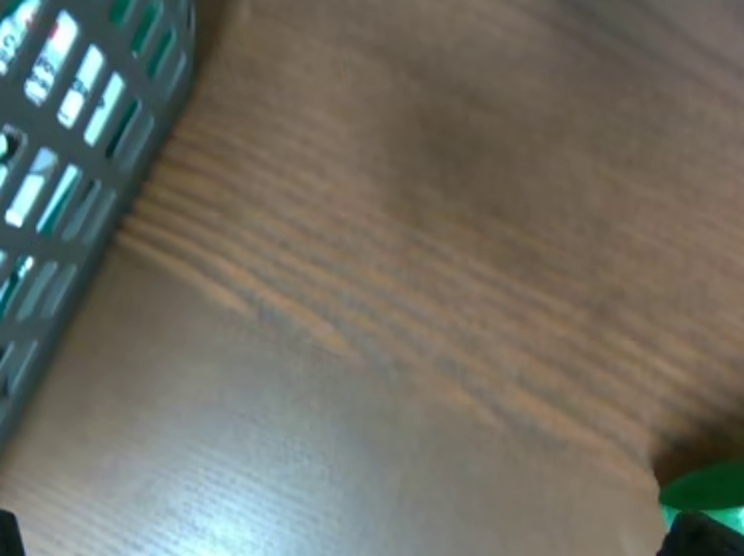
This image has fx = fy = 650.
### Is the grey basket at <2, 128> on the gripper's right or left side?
Left.

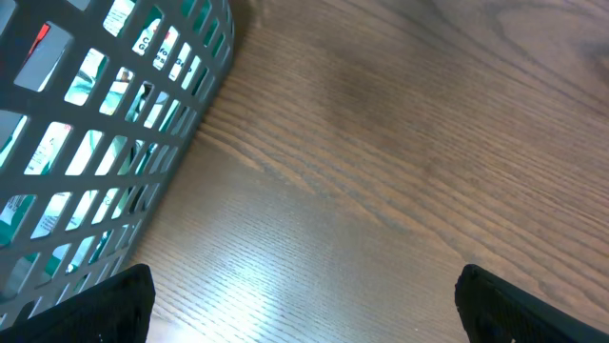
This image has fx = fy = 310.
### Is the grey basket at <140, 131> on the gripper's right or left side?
Left.

